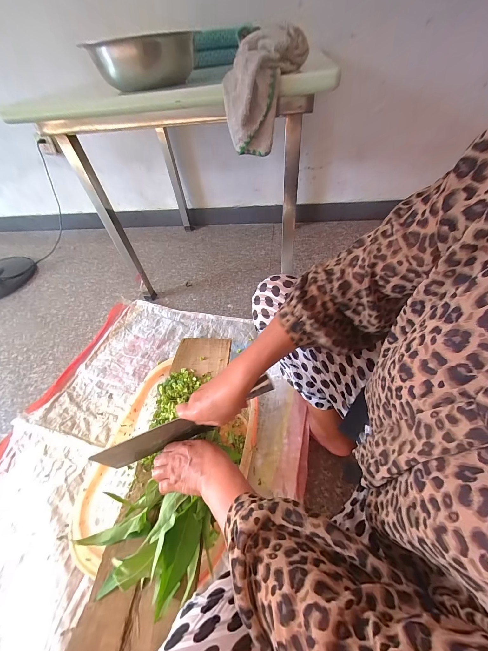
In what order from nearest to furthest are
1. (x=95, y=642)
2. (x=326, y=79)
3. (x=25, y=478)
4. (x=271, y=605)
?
(x=271, y=605)
(x=95, y=642)
(x=326, y=79)
(x=25, y=478)

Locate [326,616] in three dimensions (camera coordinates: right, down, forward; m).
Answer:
(0.055, 0.196, 0.165)

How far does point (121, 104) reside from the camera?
564mm

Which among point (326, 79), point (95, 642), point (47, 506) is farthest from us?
point (47, 506)

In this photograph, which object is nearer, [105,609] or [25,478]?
[105,609]

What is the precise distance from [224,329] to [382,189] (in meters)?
1.285

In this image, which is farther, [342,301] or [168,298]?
[168,298]

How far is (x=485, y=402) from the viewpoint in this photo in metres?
0.160

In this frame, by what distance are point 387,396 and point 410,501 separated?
9.3 cm

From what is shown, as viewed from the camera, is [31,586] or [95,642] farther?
[31,586]

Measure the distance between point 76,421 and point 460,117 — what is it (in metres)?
2.115

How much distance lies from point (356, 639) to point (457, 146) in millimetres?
1893

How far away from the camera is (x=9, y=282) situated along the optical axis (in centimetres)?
138.0

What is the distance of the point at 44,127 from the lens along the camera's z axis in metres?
0.646

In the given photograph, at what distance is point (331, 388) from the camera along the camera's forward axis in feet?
1.447

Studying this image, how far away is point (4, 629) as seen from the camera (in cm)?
51.3

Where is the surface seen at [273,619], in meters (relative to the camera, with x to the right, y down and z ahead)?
(0.023, 0.226, 0.189)

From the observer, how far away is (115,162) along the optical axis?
4.001ft

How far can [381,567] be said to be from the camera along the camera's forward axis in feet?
0.671

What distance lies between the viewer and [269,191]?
1.398 m

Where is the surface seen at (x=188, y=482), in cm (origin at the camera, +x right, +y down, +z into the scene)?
(-8.2, 23.5, 36.6)

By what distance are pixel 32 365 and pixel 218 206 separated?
1.229 metres

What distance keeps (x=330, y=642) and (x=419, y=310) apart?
0.274 m
